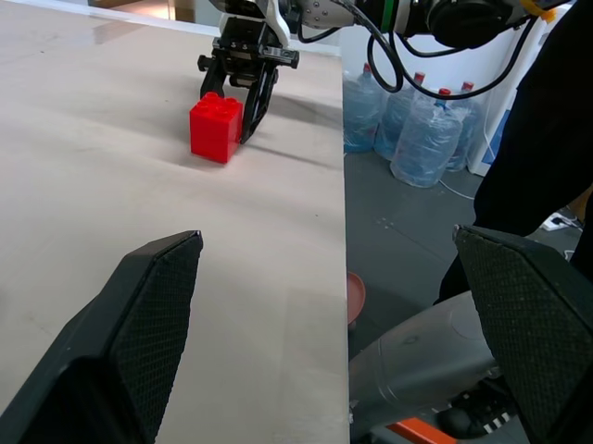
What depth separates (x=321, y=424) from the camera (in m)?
0.147

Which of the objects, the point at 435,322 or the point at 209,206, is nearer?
the point at 209,206

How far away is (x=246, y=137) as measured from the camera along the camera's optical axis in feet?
1.060

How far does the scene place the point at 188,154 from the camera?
0.982 ft

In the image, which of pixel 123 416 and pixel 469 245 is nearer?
pixel 123 416

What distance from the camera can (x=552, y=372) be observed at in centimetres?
6.3

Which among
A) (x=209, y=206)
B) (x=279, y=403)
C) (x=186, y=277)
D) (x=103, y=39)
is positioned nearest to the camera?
(x=186, y=277)

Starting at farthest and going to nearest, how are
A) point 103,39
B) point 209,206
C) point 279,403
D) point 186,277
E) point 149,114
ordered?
point 103,39 > point 149,114 > point 209,206 > point 279,403 > point 186,277

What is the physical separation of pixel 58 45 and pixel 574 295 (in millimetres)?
612

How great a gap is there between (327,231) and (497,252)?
0.167 metres

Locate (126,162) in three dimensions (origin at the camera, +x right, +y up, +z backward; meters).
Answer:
(-0.132, 0.047, -0.277)

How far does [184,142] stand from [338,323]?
0.211 m

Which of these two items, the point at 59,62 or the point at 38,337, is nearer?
the point at 38,337

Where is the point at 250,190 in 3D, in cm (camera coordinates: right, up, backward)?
(-3.5, 2.5, -27.3)

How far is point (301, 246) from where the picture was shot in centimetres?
23.1

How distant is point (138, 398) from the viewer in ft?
0.205

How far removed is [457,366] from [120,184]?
1.110ft

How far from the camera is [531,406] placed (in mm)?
68

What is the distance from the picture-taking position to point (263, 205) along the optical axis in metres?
0.259

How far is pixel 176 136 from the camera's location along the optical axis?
1.054ft

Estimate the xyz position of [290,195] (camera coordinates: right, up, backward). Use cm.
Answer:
(-0.6, 2.1, -27.4)

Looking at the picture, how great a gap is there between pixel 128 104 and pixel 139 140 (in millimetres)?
77

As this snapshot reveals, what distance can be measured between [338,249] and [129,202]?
0.142m
